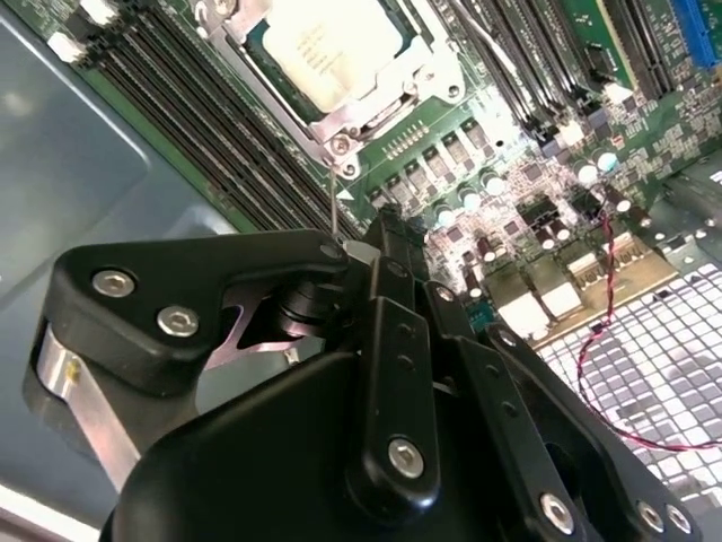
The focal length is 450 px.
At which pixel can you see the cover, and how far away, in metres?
(396, 95), 0.181 metres

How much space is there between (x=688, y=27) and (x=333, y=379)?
196 millimetres

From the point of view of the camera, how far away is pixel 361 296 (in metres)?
0.11

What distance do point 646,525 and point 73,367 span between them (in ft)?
0.32

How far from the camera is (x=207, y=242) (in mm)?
93

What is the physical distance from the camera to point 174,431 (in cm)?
6.0

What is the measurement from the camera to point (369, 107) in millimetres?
184

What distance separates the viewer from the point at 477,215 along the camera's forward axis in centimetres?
21.7

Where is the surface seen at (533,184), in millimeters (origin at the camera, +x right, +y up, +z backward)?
(81, 39, -209)

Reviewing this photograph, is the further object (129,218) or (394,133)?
(394,133)

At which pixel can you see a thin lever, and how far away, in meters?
(334, 204), 0.211 meters

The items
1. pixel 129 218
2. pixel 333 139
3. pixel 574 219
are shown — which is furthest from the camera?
pixel 574 219

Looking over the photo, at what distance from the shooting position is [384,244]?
0.14 meters

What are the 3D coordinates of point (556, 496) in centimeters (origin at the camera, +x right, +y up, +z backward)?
(3.0, -3.4, -6.7)

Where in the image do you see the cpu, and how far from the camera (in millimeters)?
[327,51], 172 millimeters

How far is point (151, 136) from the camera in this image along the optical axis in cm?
19.5

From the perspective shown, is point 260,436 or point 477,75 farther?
point 477,75

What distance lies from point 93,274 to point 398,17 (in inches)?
5.88

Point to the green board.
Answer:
(531, 213)

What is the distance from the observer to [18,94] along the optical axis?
15.6 centimetres
